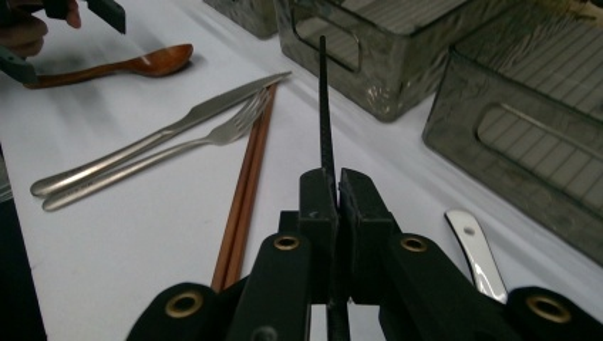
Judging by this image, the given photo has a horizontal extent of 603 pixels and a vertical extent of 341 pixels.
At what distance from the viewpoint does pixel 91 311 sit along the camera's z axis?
18.2cm

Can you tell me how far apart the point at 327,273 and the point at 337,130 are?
18.5 cm

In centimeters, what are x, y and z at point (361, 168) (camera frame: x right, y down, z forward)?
(4.4, -0.2, 22.5)

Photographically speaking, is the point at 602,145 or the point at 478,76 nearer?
the point at 602,145

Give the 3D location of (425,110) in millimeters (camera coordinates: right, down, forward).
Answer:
(102, -50, 253)

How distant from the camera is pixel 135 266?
19.7cm

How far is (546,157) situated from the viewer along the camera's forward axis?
0.208 m

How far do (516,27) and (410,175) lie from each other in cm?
13.1

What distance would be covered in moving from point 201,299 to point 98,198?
0.733 ft

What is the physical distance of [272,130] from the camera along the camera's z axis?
25.7cm

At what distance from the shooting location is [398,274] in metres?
0.062

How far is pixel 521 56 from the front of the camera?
27.0 centimetres

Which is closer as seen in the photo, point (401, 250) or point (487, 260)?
point (401, 250)

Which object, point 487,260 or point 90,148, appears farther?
point 90,148

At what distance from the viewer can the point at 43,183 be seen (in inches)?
9.41

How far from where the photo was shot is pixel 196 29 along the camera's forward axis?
1.213 ft

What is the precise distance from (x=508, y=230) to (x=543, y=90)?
141 mm
